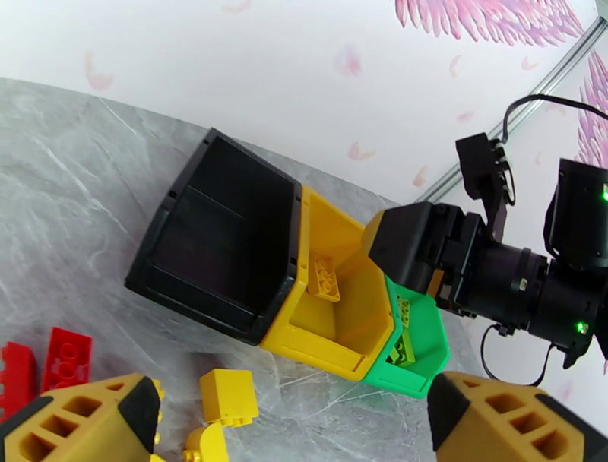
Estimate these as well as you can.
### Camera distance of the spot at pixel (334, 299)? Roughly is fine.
Approximately 363 mm.

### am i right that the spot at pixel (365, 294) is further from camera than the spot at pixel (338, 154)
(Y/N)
N.

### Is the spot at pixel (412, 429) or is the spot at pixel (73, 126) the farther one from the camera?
The spot at pixel (412, 429).

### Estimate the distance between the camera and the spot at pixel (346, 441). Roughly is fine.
Approximately 273 mm.

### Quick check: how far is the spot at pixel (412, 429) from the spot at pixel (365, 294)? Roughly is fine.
Approximately 200 mm.

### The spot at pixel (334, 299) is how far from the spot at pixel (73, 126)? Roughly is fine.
Approximately 374 mm.

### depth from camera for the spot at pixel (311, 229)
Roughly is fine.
Approximately 387 mm.

